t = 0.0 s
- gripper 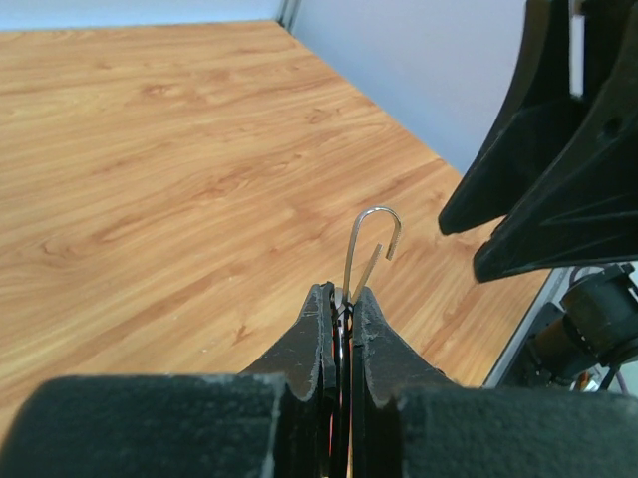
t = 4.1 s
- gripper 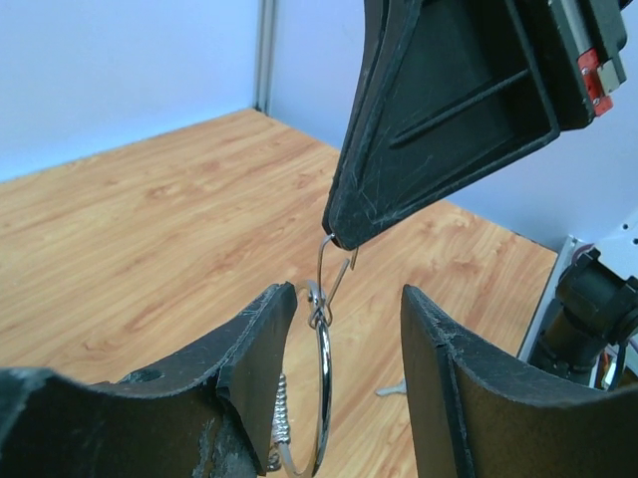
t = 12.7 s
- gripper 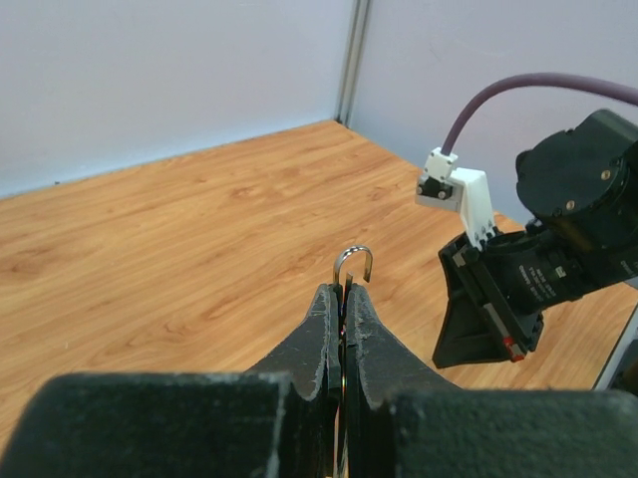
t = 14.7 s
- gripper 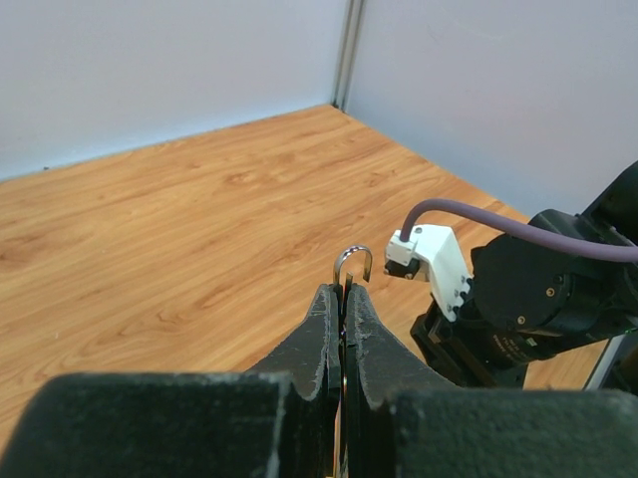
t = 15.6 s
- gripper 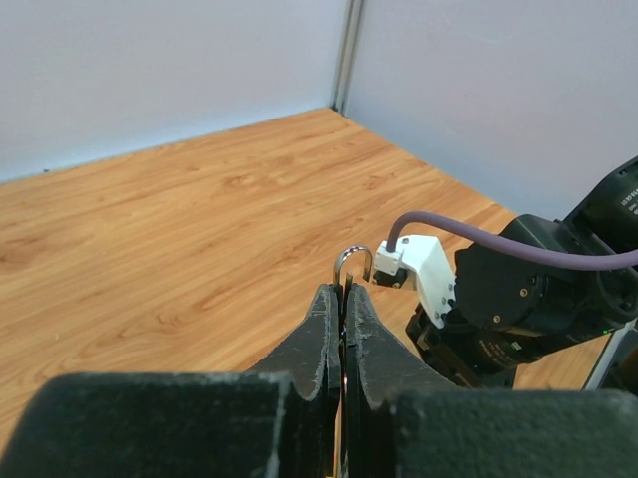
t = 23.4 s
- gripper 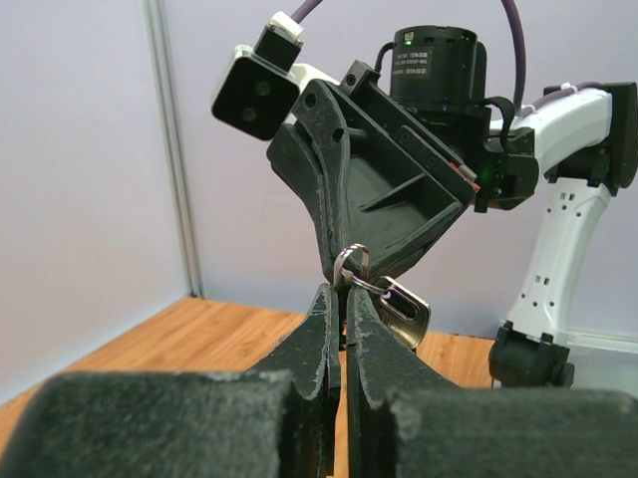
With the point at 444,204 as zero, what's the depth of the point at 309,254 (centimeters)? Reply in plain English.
Around 75.4 cm deeper.
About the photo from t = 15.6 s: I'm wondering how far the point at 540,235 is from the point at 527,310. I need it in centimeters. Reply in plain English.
Just about 4.2 cm.
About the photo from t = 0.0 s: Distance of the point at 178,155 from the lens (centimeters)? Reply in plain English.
Depth: 52.4 cm.
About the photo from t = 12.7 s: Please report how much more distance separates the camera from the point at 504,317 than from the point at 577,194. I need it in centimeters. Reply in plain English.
by 8.9 cm
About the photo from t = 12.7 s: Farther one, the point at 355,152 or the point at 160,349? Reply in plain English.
The point at 355,152 is the more distant one.
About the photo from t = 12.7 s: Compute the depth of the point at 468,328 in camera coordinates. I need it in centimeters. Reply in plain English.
34.8 cm or so.
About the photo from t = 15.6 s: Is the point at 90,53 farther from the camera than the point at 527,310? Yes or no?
yes
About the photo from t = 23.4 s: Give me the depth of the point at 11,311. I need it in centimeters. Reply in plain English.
That's 71.5 cm.
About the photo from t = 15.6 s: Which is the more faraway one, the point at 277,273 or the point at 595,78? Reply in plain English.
The farther one is the point at 595,78.
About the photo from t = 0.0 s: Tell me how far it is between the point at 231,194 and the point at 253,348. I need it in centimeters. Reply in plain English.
Around 19.7 cm, point to point.
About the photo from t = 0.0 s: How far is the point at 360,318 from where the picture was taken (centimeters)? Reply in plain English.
Looks like 10.8 cm.
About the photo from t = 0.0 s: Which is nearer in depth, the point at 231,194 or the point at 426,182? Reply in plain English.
The point at 231,194 is closest.
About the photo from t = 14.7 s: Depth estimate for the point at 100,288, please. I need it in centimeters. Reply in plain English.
Its depth is about 48.6 cm.
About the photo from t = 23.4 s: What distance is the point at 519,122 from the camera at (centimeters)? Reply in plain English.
Roughly 36.7 cm.
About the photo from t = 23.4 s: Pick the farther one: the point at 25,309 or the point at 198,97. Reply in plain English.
The point at 198,97 is further.
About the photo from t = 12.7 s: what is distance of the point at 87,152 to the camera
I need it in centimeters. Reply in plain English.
Close to 68.3 cm.
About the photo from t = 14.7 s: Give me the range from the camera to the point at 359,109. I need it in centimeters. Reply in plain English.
100.4 cm from the camera.
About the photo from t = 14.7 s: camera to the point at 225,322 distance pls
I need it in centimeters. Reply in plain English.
47.5 cm.
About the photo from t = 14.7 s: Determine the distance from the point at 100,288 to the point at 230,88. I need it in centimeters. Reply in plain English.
Around 46.8 cm, point to point.
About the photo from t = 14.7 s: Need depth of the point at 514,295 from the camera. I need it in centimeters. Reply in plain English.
It's about 22.7 cm away.
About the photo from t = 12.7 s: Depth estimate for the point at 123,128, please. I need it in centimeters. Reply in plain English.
It's about 70.3 cm away.
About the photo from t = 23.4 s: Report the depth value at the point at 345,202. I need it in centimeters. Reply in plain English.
Maybe 17.1 cm.
